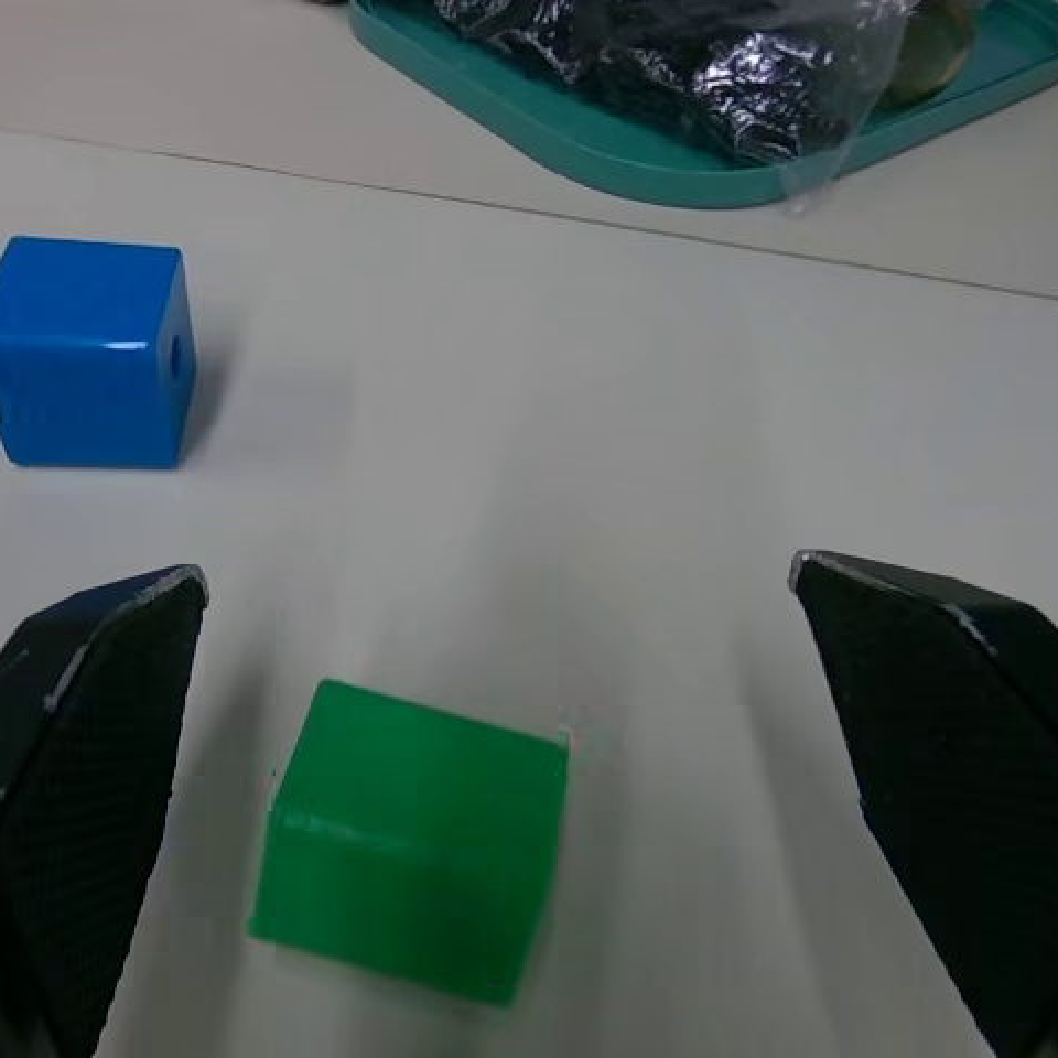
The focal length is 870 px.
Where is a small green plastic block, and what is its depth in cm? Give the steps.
Pixel: (413, 816)
Endpoints: (275, 804), (548, 881)
Span in the image = sqrt((548 - 275)^2 + (881 - 804)^2) = 284 px
Physical span ≈ 2.9 cm
Depth = focal length * physical span / span in the image = 870 * 2.9 / 284 = 8.9 cm
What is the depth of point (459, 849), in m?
0.09
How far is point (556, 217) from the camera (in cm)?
23.0
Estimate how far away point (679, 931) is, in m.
0.11
